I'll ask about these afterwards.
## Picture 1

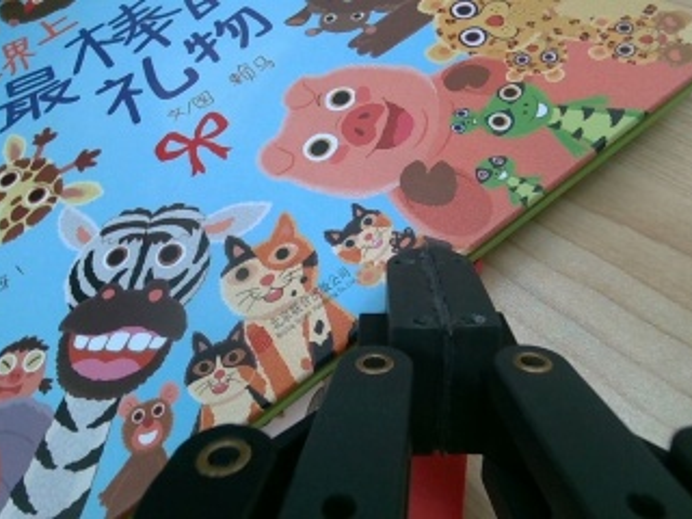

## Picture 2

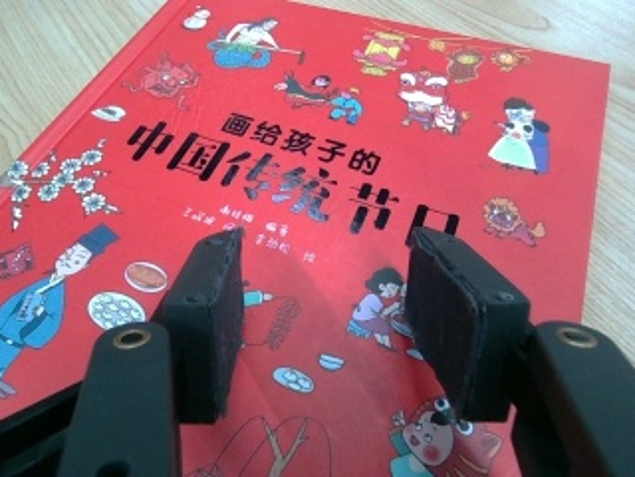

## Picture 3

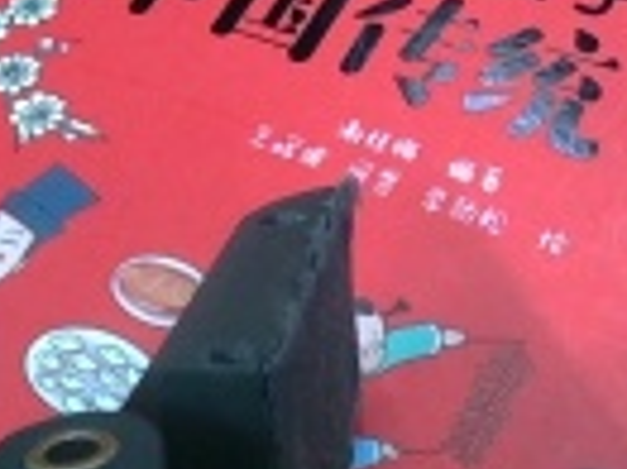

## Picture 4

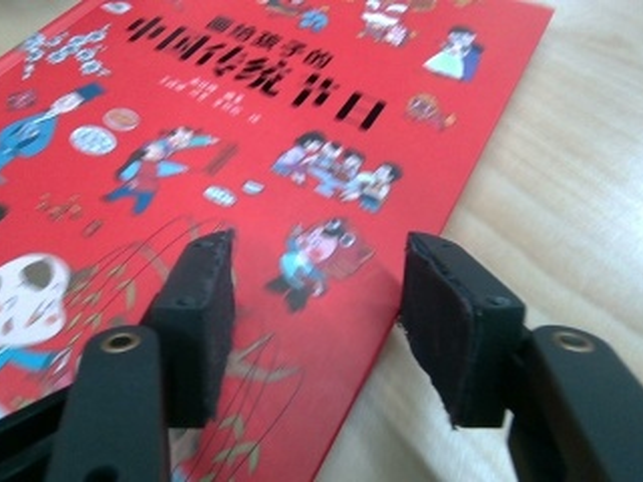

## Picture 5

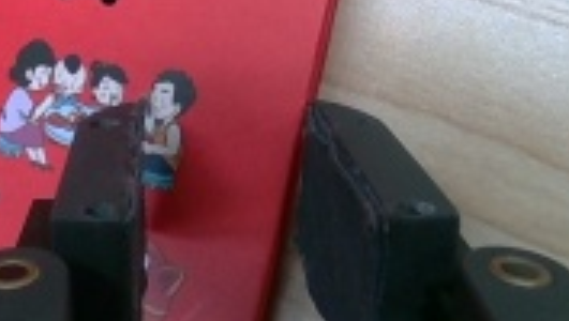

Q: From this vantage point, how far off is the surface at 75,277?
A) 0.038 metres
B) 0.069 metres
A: B)
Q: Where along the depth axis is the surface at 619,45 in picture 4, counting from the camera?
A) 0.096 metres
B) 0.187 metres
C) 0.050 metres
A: B)
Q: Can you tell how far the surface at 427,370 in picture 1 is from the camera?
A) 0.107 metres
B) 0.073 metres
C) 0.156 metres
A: B)
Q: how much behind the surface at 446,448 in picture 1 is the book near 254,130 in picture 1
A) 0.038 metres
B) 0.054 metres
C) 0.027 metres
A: B)
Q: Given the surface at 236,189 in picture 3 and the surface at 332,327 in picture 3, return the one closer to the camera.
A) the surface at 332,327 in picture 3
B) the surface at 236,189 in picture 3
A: A)
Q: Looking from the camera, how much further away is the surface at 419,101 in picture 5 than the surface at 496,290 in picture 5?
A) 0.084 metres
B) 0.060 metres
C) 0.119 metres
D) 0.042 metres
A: D)
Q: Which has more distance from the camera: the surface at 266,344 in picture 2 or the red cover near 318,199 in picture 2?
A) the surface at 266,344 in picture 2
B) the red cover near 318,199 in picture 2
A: B)
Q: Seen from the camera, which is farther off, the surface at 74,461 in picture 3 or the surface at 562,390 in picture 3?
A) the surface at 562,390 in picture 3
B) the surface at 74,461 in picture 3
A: A)
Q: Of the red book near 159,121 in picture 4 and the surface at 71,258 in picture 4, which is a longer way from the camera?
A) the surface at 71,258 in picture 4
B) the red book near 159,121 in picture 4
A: B)
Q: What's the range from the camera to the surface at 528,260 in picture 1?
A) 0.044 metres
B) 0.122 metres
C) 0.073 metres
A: B)
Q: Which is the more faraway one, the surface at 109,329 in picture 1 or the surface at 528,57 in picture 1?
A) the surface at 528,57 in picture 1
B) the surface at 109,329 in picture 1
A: A)
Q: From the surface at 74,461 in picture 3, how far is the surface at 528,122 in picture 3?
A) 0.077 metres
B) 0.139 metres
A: A)
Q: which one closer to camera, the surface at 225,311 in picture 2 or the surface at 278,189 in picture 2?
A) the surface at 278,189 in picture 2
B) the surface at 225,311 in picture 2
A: B)
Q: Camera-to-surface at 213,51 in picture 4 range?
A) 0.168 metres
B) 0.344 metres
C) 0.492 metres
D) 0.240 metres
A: A)
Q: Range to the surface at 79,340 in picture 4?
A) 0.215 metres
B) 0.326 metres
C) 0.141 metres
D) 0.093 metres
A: D)
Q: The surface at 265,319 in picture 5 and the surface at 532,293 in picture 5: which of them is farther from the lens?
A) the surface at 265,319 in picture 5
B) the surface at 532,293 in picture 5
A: A)
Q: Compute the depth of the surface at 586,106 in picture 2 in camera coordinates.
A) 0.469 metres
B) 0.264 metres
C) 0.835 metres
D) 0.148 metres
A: D)
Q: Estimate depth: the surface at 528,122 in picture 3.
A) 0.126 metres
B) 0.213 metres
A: A)
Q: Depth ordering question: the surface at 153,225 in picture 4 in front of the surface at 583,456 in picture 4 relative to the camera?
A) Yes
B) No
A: B)
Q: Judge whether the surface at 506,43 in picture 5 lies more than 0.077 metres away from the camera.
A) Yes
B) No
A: A)
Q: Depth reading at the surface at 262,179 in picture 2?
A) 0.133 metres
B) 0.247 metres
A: A)
